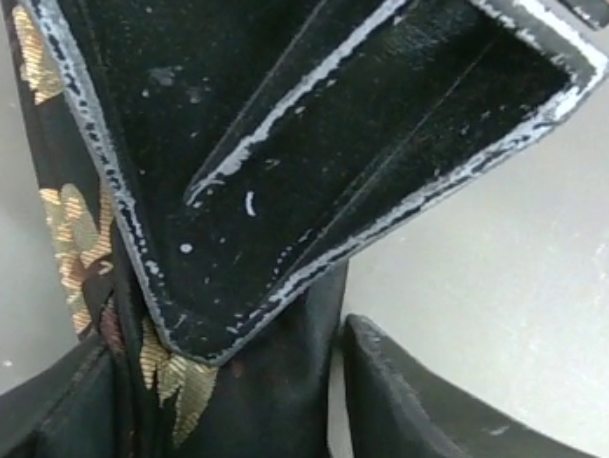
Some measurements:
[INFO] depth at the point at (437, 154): 9.0 centimeters
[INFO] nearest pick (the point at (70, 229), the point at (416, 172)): the point at (416, 172)
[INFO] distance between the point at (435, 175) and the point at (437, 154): 0.3 centimeters
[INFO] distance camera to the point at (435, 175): 9.2 centimeters
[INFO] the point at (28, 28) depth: 13.8 centimeters
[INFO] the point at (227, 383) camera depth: 12.2 centimeters
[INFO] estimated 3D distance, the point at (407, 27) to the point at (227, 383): 7.0 centimeters
